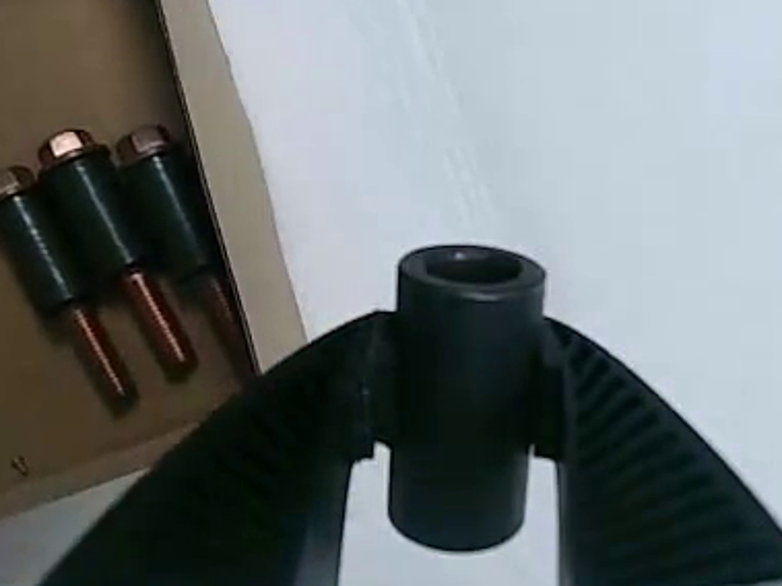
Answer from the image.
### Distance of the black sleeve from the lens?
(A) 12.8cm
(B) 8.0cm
A

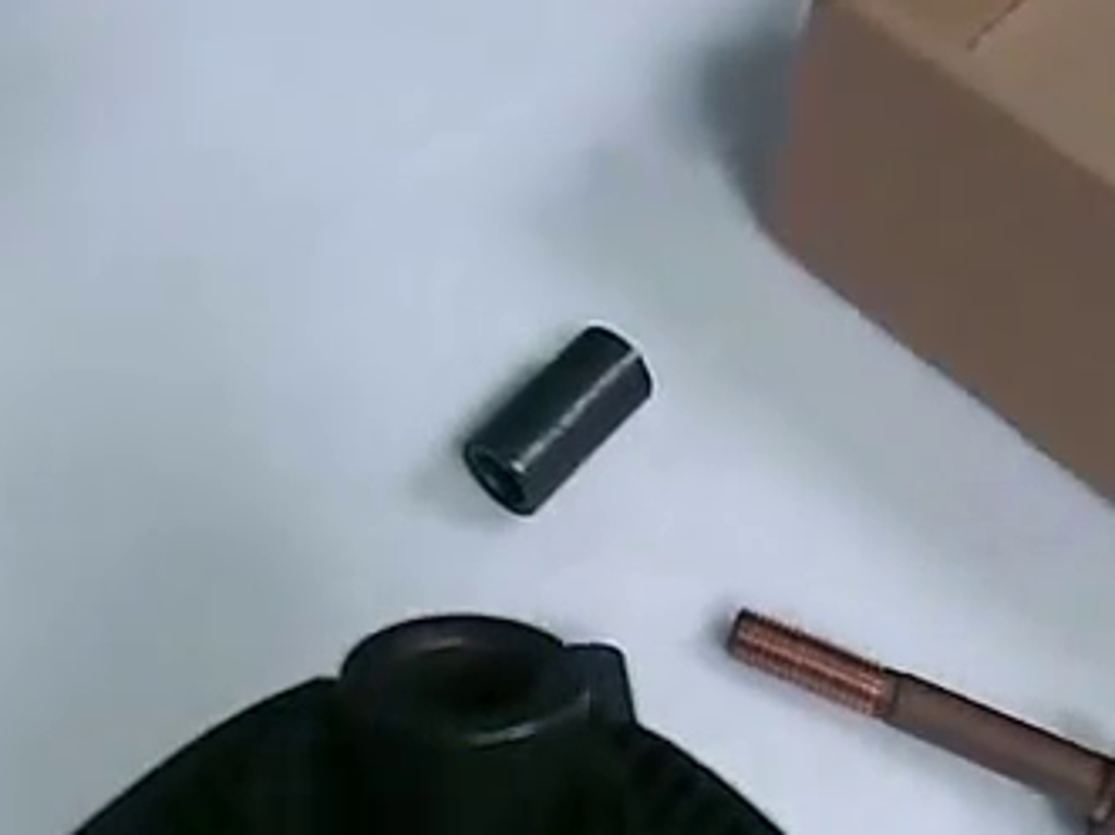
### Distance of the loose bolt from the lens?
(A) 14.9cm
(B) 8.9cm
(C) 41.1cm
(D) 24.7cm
D

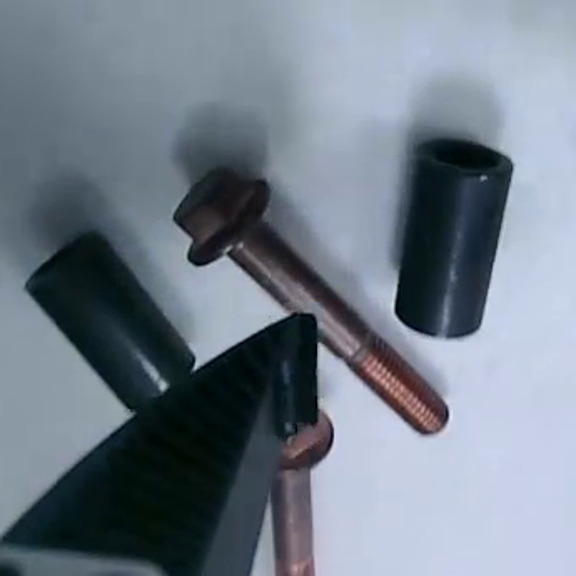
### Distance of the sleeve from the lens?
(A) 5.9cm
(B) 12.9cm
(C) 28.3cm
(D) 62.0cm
B

